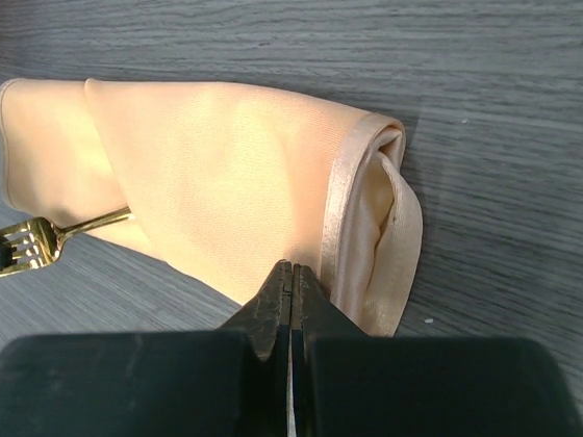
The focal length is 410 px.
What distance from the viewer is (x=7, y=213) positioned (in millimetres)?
322

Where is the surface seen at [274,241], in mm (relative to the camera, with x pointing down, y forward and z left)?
(9, 153, 6)

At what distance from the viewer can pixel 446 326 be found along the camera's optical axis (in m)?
0.129

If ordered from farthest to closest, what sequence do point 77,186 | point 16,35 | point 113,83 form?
point 16,35 → point 77,186 → point 113,83

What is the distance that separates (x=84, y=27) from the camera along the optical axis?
242 millimetres

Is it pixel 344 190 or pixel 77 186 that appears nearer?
pixel 344 190

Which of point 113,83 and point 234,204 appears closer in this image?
point 234,204

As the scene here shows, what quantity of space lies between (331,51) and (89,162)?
0.144 m

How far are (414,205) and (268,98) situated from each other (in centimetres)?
6.5

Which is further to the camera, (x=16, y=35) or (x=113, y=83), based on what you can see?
(x=16, y=35)

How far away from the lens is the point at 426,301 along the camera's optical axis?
0.132m

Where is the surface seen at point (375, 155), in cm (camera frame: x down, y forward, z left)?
(-1.9, 12.4, -2.6)

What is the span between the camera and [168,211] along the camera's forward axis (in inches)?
7.12

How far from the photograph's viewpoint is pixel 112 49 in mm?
226

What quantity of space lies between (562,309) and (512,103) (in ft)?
0.196

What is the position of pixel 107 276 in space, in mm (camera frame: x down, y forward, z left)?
(34, 244, 109)

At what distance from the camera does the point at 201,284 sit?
19.6cm

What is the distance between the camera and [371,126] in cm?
12.2

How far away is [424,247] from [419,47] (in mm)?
64

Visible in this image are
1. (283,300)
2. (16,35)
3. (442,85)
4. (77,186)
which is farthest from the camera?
(16,35)

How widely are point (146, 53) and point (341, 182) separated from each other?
0.476 feet

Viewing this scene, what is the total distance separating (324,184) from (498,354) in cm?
10.3

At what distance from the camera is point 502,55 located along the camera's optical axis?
4.54 inches
